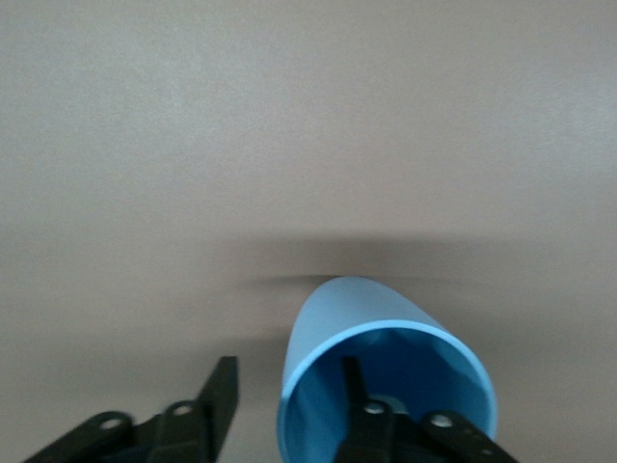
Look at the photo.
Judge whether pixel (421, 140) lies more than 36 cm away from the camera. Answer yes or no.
No

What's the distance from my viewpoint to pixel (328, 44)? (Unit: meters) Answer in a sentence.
In this image, the depth of pixel (328, 44) is roughly 0.199 m.

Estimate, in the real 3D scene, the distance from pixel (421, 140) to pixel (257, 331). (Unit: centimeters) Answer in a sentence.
Taking depth into account, pixel (421, 140) and pixel (257, 331) are 14.7 cm apart.

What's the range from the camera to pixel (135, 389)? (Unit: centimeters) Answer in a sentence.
Pixel (135, 389) has a depth from the camera of 22.8 cm.

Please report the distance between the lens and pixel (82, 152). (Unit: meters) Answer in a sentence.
Looking through the camera, pixel (82, 152) is about 0.203 m away.

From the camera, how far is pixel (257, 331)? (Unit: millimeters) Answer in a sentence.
Relative to the camera, pixel (257, 331) sits at a depth of 225 mm.

